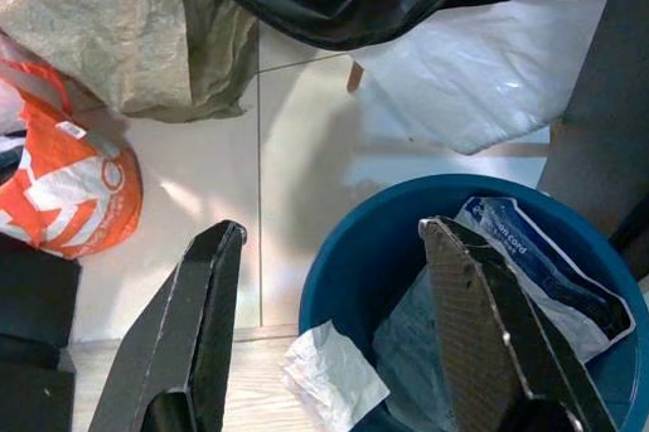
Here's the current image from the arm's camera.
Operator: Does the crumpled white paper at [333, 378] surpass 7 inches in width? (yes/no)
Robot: No
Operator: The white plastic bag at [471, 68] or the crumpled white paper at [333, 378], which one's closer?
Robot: The crumpled white paper
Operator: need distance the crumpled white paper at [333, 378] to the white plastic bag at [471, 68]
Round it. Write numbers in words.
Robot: Fourteen inches
